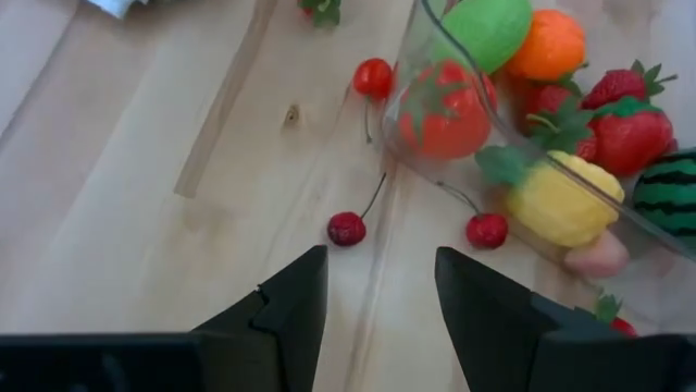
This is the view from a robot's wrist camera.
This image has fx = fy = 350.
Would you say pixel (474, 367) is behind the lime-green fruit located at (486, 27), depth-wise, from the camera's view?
nope
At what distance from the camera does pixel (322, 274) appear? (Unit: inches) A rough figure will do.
4 in
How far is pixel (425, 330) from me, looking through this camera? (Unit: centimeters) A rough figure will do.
20 cm
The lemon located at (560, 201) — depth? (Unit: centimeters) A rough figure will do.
20 cm
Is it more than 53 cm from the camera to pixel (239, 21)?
nope
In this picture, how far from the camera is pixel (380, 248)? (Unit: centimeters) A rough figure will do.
21 cm
